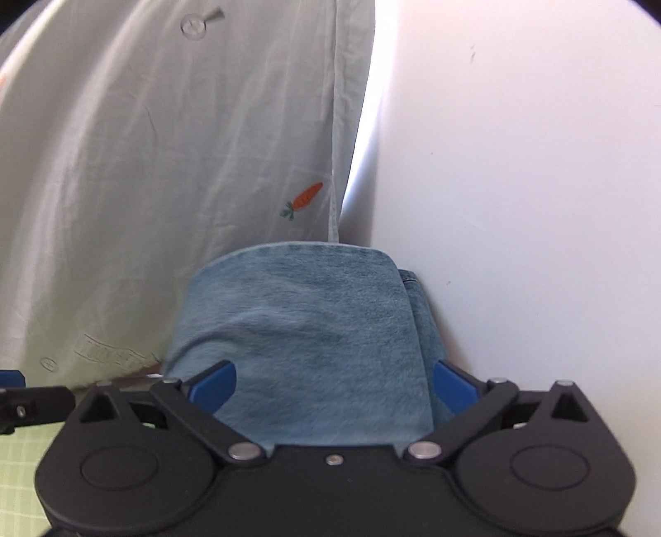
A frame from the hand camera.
Quick one: depth of pixel 222,49? A rough figure will do. Use a full sentence.

Looking through the camera, pixel 222,49 is about 24 centimetres away.

Checking: how far is pixel 120,402 from pixel 222,49? A rough figure will do. Use a full sentence.

Pixel 120,402 and pixel 222,49 are 34 centimetres apart.

Estimate the true distance between pixel 212,43 and pixel 521,253. A rough figure will do. Use a full sentence.

Between pixel 212,43 and pixel 521,253, the distance is 35 centimetres.

What is the distance between the camera and pixel 131,97? A rough figure will do. Use a full sentence.

Relative to the camera, pixel 131,97 sits at a depth of 22 centimetres.

Please determine how far apart pixel 131,97 and pixel 519,124 are. A rough figure will do. Use a full sentence.

Measured point to point, pixel 131,97 and pixel 519,124 are 35 centimetres apart.

Could you check if pixel 212,43 is closer to the camera than 9.5 centimetres? (yes/no)

No.

Would you say pixel 120,402 lies more than 3 centimetres from where the camera is? (yes/no)

Yes.

Depth of pixel 380,94 from the viewer? A rough figure will do. Use a full sentence.

The camera is separated from pixel 380,94 by 32 centimetres.

